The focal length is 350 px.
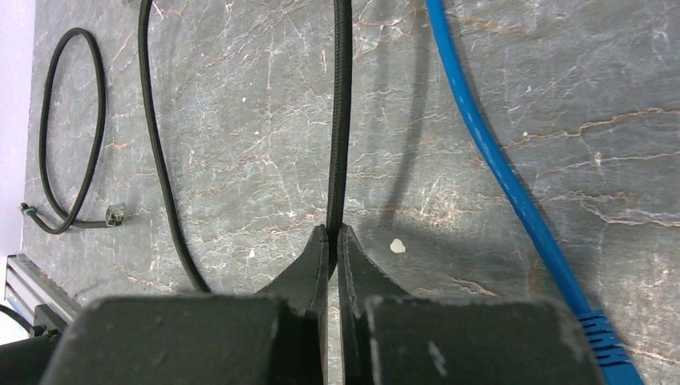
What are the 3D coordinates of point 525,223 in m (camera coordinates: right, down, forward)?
(0.066, 0.010, 0.122)

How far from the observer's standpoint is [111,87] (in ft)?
1.130

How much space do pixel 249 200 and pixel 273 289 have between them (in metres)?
0.138

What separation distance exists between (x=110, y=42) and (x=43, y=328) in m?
0.350

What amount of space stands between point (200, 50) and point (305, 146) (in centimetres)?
13.1

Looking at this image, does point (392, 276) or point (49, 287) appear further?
point (49, 287)

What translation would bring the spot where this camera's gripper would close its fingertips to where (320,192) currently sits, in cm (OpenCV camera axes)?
(-0.8, -1.8, 3.1)

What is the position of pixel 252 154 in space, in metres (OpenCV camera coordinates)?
(-0.053, -0.024, 0.214)

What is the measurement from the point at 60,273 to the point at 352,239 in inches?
18.33

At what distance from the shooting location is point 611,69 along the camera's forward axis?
0.363 ft

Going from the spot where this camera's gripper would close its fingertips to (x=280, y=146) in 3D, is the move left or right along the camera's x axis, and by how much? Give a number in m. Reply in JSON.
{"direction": "left", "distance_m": 0.032}

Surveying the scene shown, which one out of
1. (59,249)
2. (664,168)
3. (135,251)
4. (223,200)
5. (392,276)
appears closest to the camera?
(664,168)

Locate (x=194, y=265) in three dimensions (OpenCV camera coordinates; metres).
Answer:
(-0.104, 0.051, 0.248)

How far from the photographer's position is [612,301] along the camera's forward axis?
0.109 meters

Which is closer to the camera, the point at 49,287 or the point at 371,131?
the point at 371,131

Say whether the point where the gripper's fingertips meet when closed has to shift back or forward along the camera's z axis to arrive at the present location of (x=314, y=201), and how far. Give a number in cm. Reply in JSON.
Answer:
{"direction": "forward", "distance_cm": 3.4}

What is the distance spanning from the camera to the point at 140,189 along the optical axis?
300 mm

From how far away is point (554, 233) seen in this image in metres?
0.119

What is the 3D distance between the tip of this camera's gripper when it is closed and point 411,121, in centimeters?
5.9

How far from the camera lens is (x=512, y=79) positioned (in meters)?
0.128

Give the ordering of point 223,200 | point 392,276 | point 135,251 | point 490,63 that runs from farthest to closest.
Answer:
1. point 135,251
2. point 223,200
3. point 392,276
4. point 490,63

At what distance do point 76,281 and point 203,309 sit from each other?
18.29 inches

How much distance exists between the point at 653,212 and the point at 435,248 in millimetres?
70

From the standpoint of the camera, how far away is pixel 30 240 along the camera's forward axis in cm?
50.8

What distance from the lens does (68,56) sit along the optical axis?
42.2cm

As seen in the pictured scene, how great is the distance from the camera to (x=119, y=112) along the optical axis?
33.1cm

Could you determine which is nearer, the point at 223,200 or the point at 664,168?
the point at 664,168
